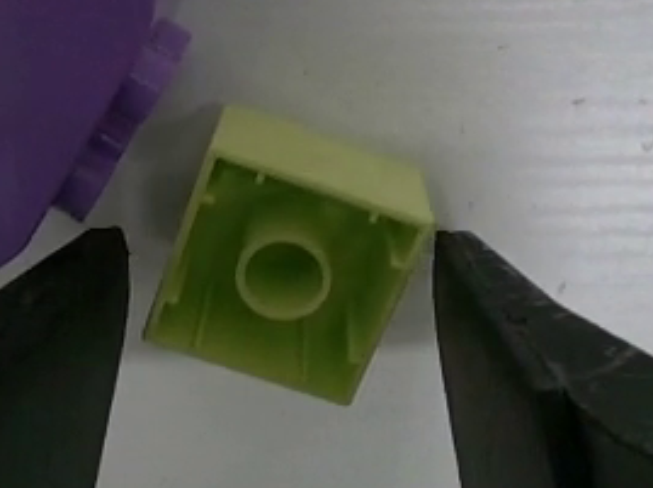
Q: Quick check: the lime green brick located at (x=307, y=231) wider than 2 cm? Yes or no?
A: yes
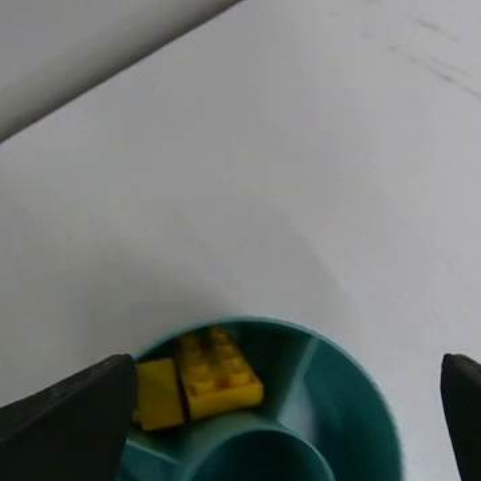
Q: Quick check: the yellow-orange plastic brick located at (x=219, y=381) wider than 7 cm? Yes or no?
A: no
